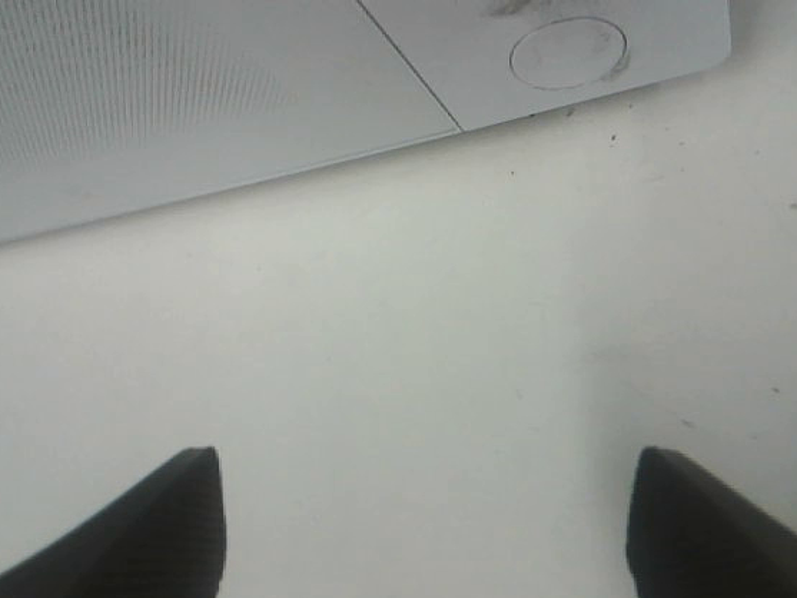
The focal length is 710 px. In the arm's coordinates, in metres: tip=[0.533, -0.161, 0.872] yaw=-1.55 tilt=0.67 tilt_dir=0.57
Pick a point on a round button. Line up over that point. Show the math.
Round button: at (568, 53)
Spot straight below the gripper: (568, 476)
Offset right in the picture ≈ 0.012 m
Offset up in the picture ≈ 0.133 m
Picture right, in the arm's axes = (cos(yaw), sin(yaw)) = (cos(-1.55), sin(-1.55)) = (0.021, -1.000)
Picture up, in the arm's axes = (-sin(yaw), cos(yaw)) = (1.000, 0.021)
Move = offset right × picture right + offset up × picture up = 0.012 × (0.021, -1.000) + 0.133 × (1.000, 0.021) = (0.133, -0.009) m
New position = tip + move = (0.533, -0.161) + (0.133, -0.009) = (0.666, -0.170) m
Distance to move = √(0.133² + (-0.009)²) = 0.133 m
Lined up before moving (within 0.02 m)? 0.133 ≥ 0.02, so no
